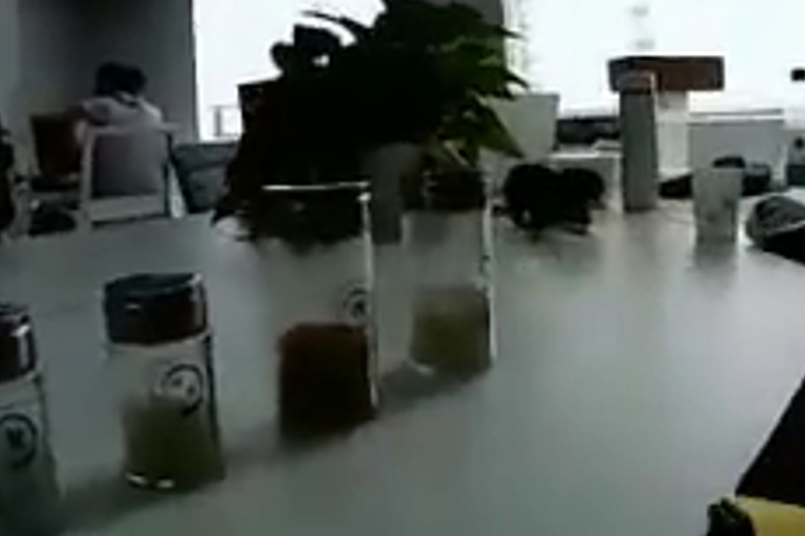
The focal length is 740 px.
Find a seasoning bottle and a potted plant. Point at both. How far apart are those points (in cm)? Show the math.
Seasoning bottle: pixel (159, 310), depth ≈ 29.2 cm
Potted plant: pixel (383, 92), depth ≈ 105.6 cm
Offset across the image ≈ 25.3 cm
Depth offset = 105.6 - 29.2 = 76.4 cm
Straight-line distance = √(offset across the image² + depth offset²) = √(25.3² + 76.4²) = 80.5 cm
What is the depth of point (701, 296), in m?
0.553
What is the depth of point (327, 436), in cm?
34.7
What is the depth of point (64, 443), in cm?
34.3
